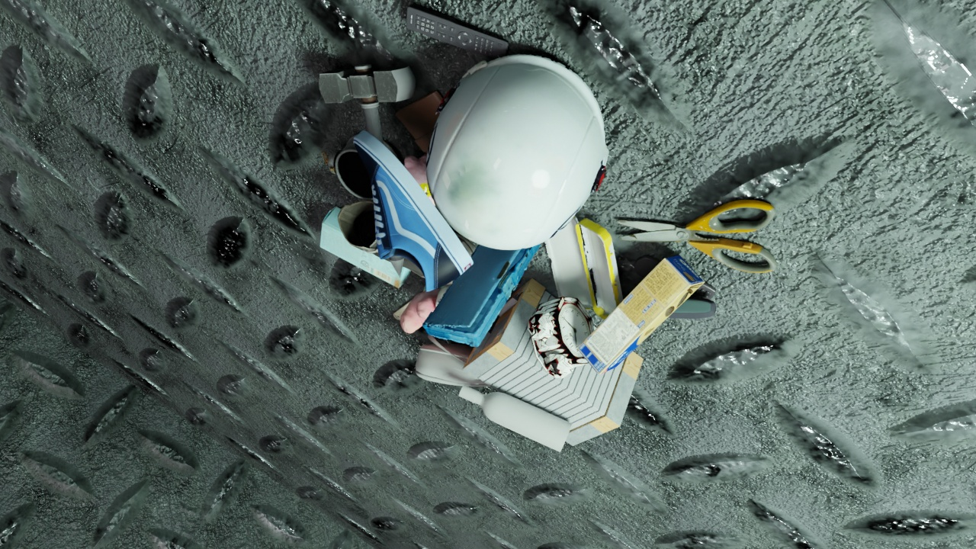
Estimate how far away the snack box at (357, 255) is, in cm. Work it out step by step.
Opposite edges: (321, 225), (410, 271)
Actual size parallel to the image plane ≈ 18.3 cm
Size in the image = √((410 − 321)² + (271 − 225)²) = 100 px
Focal length ≈ 700 px
Depth = focal length × actual size ÷ size in the image = 700 × 18.3 ÷ 100 = 128.1 cm
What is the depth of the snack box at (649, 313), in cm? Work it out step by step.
Opposite edges: (589, 363), (688, 264)
Actual size parallel to the image plane ≈ 20.5 cm
Size in the image = √((688 − 589)² + (363 − 264)²) = 140 px
Depth = focal length × actual size ÷ size in the image = 700 × 20.5 ÷ 140 = 102.5 cm
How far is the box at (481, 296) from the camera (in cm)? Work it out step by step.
Opposite edges: (537, 245), (469, 346)
Actual size parallel to the image plane ≈ 18.2 cm
Size in the image = √((537 − 469)² + (346 − 245)²) = 122 px
Depth = focal length × actual size ÷ size in the image = 700 × 18.2 ÷ 122 = 104.4 cm
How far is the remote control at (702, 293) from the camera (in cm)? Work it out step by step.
Opposite edges: (632, 264), (715, 290)
Actual size parallel to the image plane ≈ 13.1 cm
Size in the image = √((715 − 632)² + (290 − 264)²) = 87 px
Depth = focal length × actual size ÷ size in the image = 700 × 13.1 ÷ 87 = 105.4 cm
